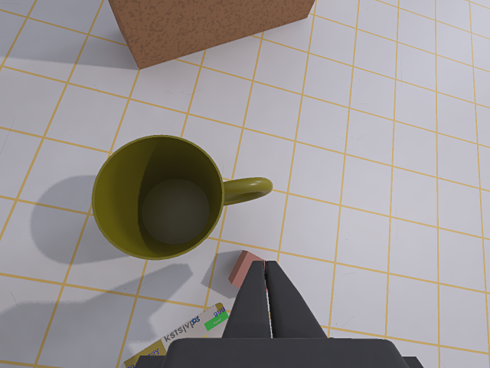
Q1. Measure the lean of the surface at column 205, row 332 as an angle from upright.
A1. Around 90 deg

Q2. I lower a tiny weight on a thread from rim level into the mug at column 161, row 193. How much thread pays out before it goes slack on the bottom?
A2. Around 0.081 m

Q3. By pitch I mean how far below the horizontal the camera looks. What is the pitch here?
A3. Around 74 deg

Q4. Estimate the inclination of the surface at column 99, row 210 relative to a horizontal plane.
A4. Around 88 deg

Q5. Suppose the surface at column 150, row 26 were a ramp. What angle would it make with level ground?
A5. Around 90 deg

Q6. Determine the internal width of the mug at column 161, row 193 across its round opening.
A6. Around 0.068 m

